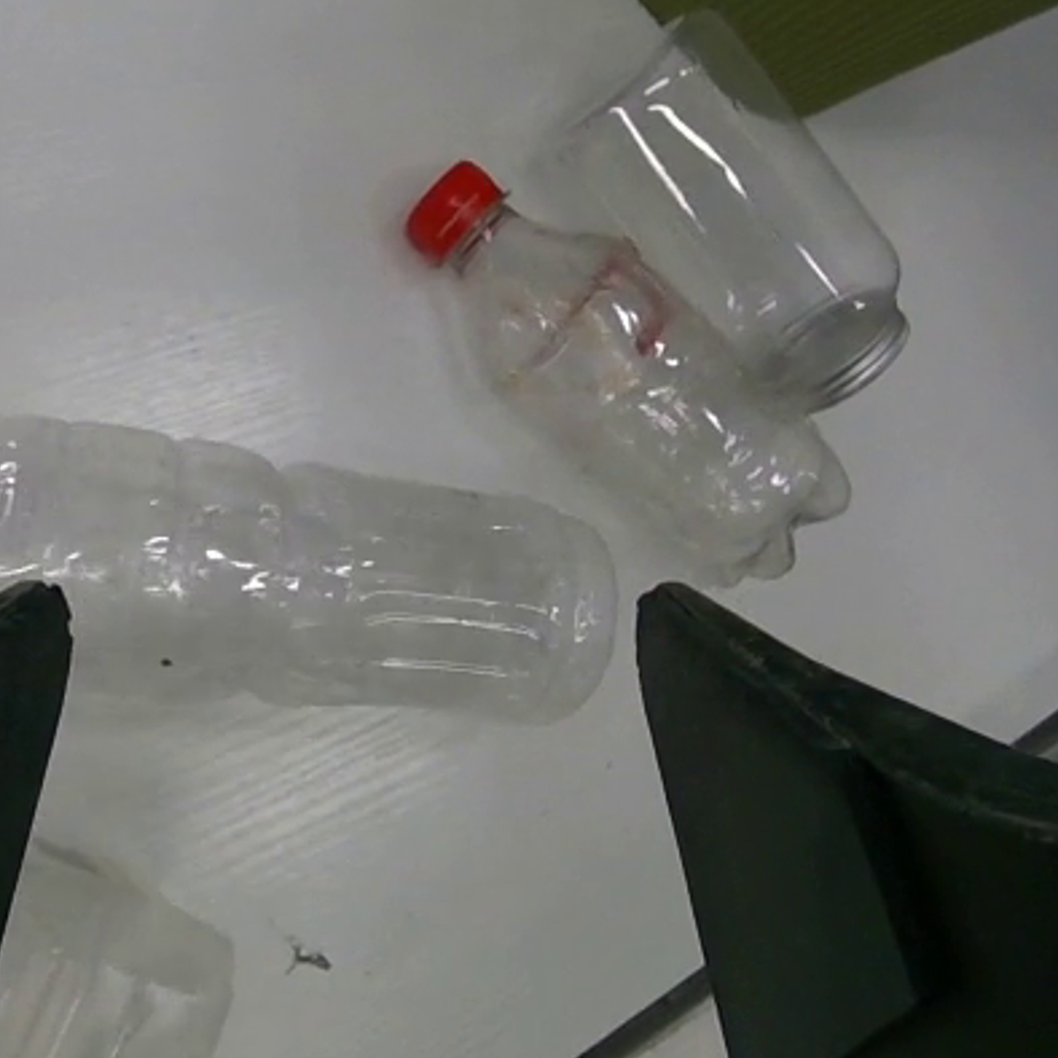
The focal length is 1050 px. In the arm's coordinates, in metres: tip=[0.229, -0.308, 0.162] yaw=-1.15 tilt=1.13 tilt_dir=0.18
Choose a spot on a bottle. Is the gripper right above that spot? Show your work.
Bottle: at (216, 567)
Going straight down, the gripper lands at: (150, 637)
Gap right in the picture: about 0.016 m
Gap up in the picture: about 0.018 m
Picture right, in the arm's axes = (cos(yaw), sin(yaw)) = (cos(-1.15), sin(-1.15)) = (0.408, -0.913)
Picture up, in the arm's axes = (-sin(yaw), cos(yaw)) = (0.913, 0.408)
Move = gap right * picture right + gap up * picture up = 0.016 * (0.408, -0.913) + 0.018 * (0.913, 0.408) = (0.023, -0.007) m
Goal = tip + move = (0.229, -0.308) + (0.023, -0.007) = (0.252, -0.315) m
Length of the move = sqrt(0.023^2 + (-0.007)^2) = 0.024 m
Lined up (within 0.02 m)? 0.024 >= 0.02, so no
